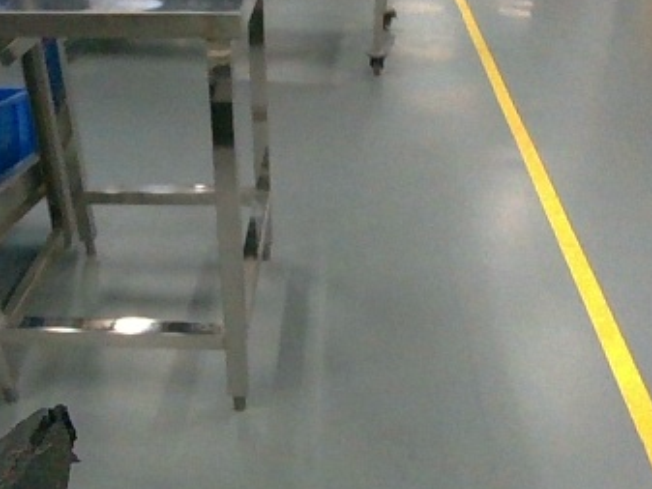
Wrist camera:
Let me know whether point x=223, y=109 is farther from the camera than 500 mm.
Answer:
Yes.
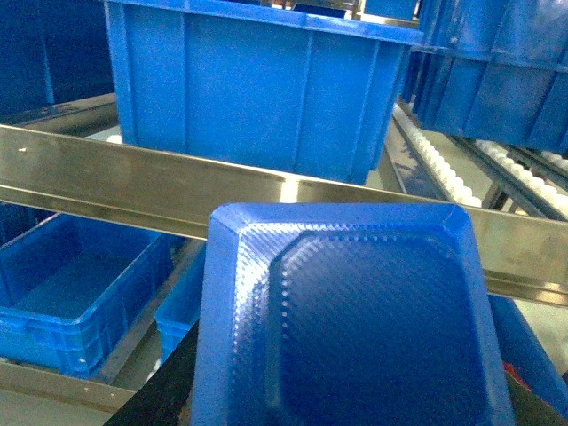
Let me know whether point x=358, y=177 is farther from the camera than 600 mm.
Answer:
No.
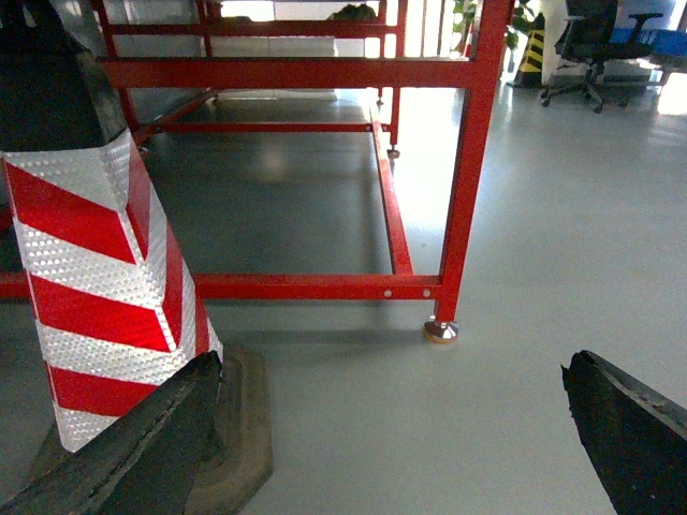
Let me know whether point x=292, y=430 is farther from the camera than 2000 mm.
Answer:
No.
